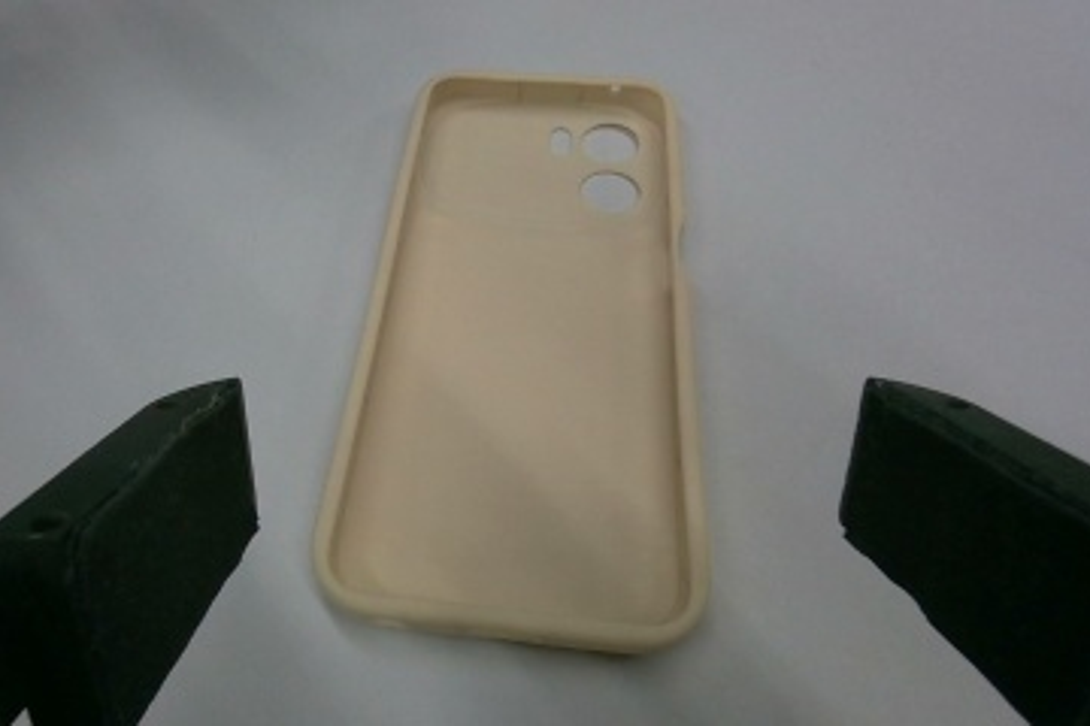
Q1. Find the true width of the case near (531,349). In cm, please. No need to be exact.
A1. 8 cm

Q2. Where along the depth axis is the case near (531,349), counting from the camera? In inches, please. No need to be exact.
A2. 7 in

